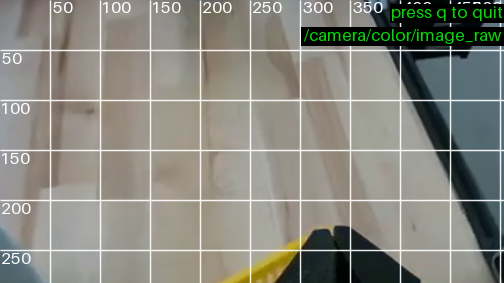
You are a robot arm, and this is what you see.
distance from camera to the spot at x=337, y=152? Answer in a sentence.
Measured from the camera, the spot at x=337, y=152 is 36.1 cm away.

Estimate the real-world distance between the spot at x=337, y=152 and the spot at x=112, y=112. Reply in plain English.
Straight-line distance, the spot at x=337, y=152 to the spot at x=112, y=112: 20.0 cm.

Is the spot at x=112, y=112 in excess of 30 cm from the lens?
Yep.

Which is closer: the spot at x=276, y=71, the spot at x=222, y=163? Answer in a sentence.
Comparing the spot at x=276, y=71 with the spot at x=222, y=163, the nearer to the camera is the spot at x=222, y=163.

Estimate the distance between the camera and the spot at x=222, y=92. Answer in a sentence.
Along the camera's viewing axis, the spot at x=222, y=92 is 40.9 cm out.

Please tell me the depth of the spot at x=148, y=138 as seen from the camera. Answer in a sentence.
The camera is separated from the spot at x=148, y=138 by 37.9 cm.

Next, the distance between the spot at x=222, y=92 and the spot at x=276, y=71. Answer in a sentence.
distance from the spot at x=222, y=92 to the spot at x=276, y=71 is roughly 5.6 cm

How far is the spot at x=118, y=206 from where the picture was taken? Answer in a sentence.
Measured from the camera, the spot at x=118, y=206 is 33.8 cm away.

